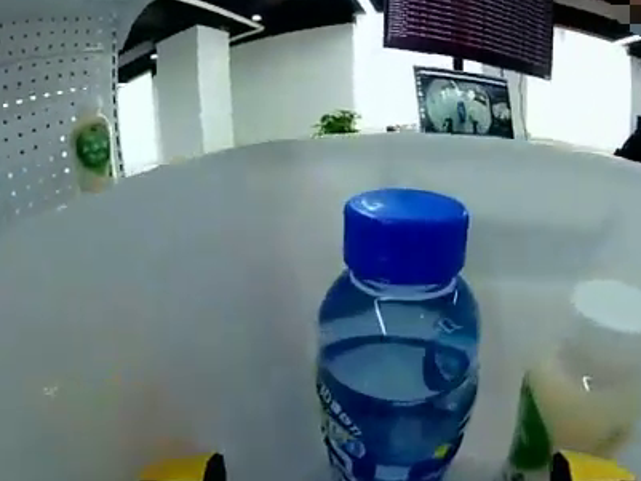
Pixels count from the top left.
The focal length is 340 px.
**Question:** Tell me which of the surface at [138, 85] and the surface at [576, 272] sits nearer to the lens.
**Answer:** surface at [576, 272]

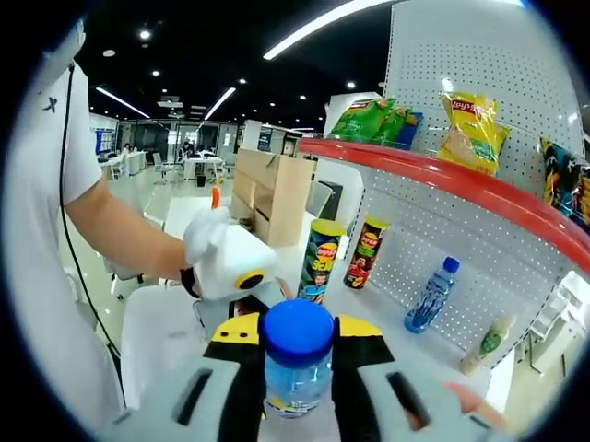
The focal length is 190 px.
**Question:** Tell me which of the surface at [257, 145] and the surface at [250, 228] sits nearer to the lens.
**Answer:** surface at [250, 228]

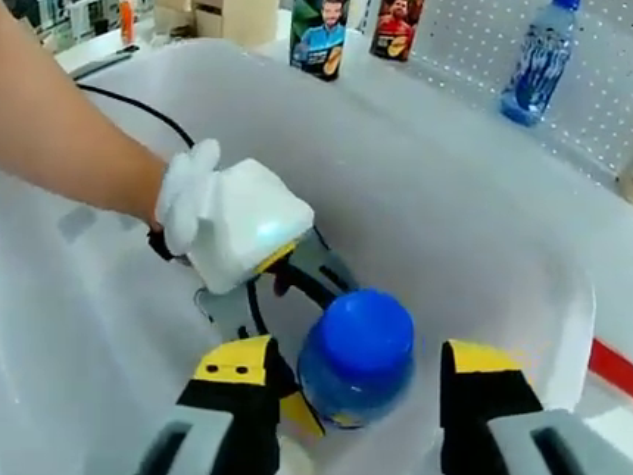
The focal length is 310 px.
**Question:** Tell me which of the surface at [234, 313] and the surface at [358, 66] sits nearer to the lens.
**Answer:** surface at [234, 313]

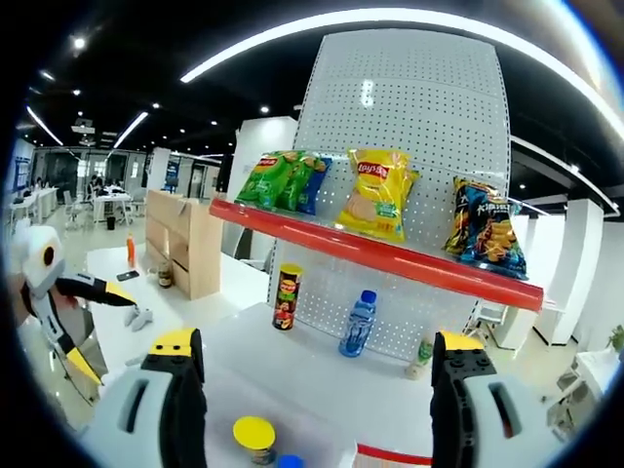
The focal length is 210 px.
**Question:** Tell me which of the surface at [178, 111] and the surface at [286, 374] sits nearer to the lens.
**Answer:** surface at [286, 374]

